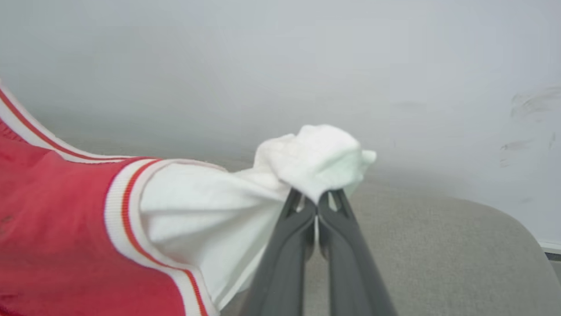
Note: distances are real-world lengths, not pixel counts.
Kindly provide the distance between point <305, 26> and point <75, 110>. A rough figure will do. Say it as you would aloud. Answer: fifty-two centimetres
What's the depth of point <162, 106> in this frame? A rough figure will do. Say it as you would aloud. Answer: fifty-seven centimetres
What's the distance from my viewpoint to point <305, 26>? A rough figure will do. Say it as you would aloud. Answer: forty centimetres
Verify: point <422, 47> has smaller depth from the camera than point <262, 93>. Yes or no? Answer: yes
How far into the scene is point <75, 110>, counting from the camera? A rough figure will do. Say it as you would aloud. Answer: sixty-three centimetres
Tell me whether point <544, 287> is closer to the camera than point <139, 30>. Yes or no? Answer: yes
